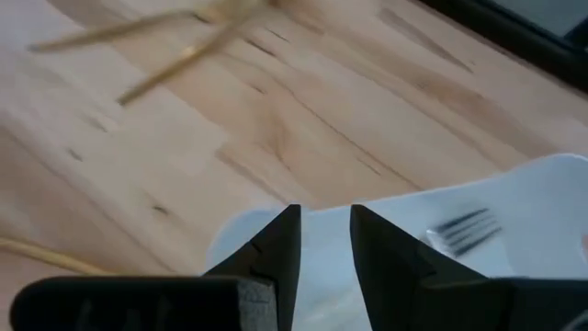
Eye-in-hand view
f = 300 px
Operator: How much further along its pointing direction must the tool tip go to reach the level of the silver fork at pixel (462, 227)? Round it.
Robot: 0.09m or so.
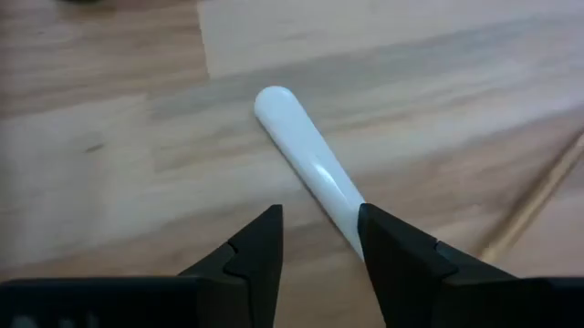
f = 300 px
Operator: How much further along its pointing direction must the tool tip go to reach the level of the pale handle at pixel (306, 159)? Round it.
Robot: 0.01m or so.
